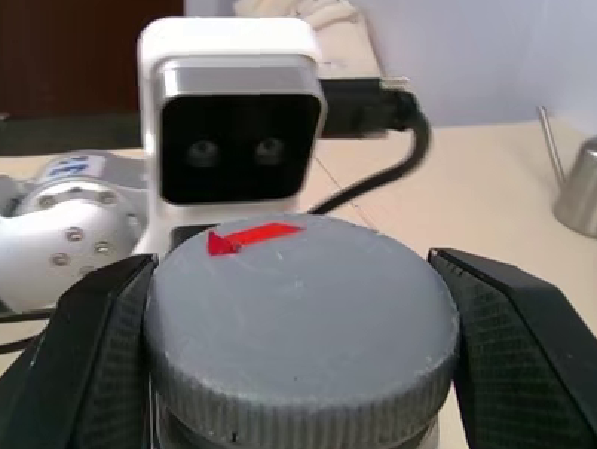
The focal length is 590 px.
Tell me how far into the scene the point at (336, 387) sits, measured from the camera. (in centimeters) Looks like 7.4 cm.
Looking at this photo, what's the depth of the lid seen at (296, 333) (centimeters)? About 8.1 cm from the camera.
Depth reading at the point at (508, 315) (centimeters)? About 7.8 cm.
How far off is the point at (556, 232) from whoever took this picture (centimeters)? Estimated at 60.7 cm.
Quick one: the point at (186, 353) or the point at (211, 196), which is farther out from the camera? The point at (211, 196) sits farther back.
From where this photo was taken, how far away is the point at (168, 28) (centimeters)? It's roughly 14.3 cm from the lens.
Quick check: how far is the point at (336, 387) from the lid seen at (296, 333) (centimeters)? I'd say 1.0 cm.
